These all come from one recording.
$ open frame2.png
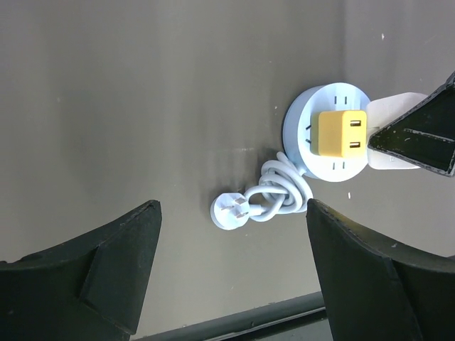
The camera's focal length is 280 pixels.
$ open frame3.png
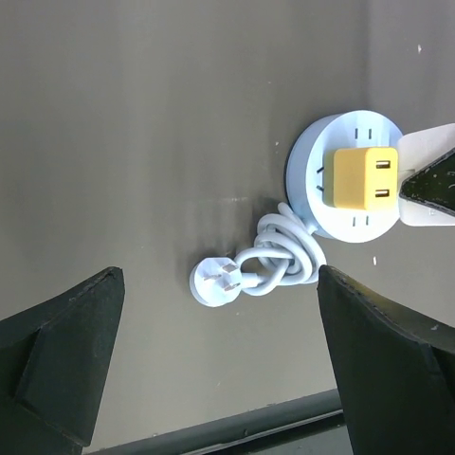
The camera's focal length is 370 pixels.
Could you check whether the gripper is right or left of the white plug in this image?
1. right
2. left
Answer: 2.
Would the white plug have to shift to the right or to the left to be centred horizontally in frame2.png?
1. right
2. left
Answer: 2.
